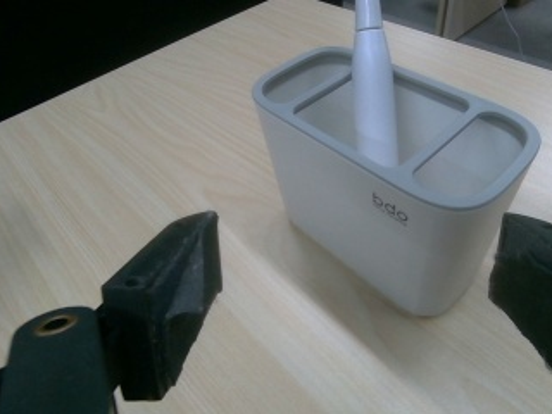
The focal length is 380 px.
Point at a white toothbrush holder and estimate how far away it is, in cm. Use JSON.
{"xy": [392, 202], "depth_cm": 16.7}
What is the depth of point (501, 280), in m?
0.096
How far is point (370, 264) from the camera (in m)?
0.229
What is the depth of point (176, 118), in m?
0.403
